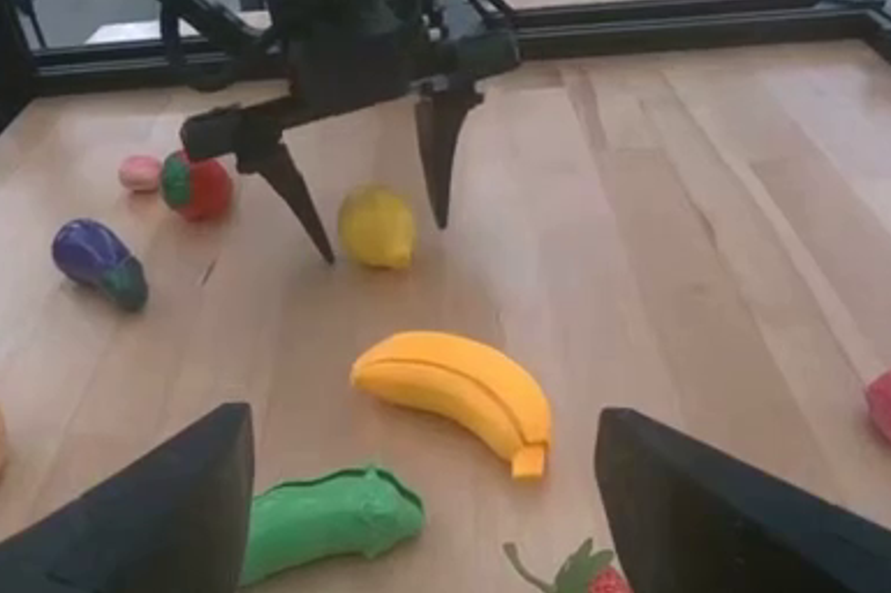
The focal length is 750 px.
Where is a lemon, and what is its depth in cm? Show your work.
Location: (376, 223)
Edges: (377, 184), (377, 267)
Span in the image = 267 - 184 = 83 px
Actual span ≈ 4.6 cm
Distance = focal length * actual span / span in the image = 750 * 4.6 / 83 = 41.6 cm
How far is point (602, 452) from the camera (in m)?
0.11
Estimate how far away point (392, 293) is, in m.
0.41
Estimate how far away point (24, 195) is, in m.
0.54
